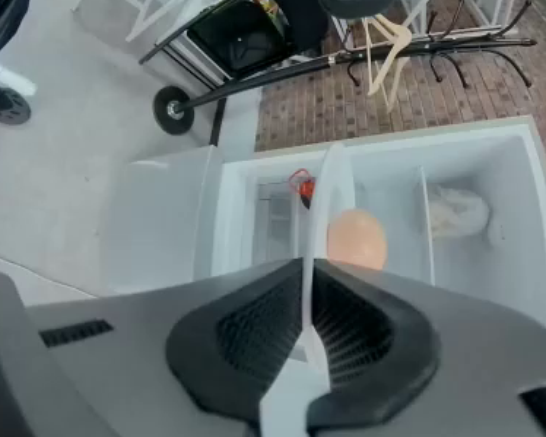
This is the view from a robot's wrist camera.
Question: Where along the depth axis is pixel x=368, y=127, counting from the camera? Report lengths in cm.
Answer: 102.0 centimeters.

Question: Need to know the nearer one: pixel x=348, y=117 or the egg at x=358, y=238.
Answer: The egg at x=358, y=238.

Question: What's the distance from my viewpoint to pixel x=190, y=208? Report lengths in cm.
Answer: 61.3 centimeters.

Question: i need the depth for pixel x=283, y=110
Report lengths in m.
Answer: 1.266 meters.

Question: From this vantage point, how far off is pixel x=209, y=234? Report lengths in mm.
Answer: 628 millimeters.

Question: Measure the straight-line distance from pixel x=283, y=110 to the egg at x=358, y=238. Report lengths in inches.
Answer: 51.9 inches.

